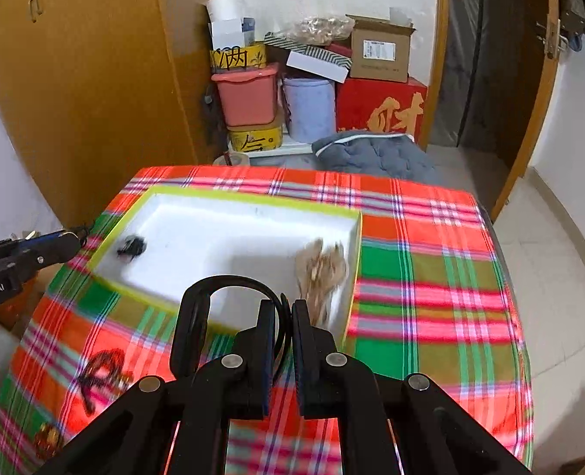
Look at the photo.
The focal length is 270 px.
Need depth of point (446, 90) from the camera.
roughly 122.0 centimetres
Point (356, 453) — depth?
roughly 4.3 centimetres
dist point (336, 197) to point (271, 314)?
roughly 25.4 centimetres
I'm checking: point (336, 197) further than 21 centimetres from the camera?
yes
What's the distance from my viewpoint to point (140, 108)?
roughly 58.8 centimetres
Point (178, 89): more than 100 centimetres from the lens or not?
no
